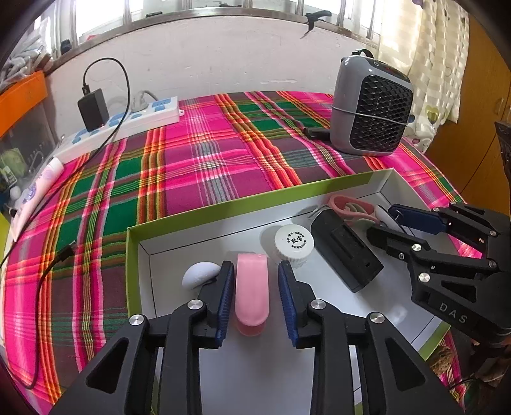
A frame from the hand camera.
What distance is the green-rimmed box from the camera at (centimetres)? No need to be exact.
13 centimetres.
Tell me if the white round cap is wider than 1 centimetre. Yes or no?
Yes.
